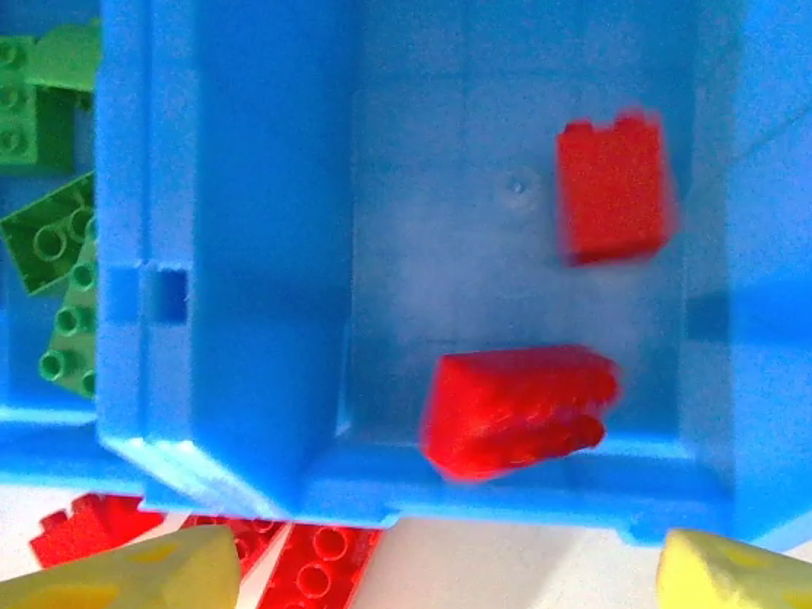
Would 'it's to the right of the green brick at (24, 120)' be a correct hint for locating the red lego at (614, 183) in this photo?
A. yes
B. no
A.

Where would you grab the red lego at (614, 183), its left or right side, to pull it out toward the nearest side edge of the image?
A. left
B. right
B.

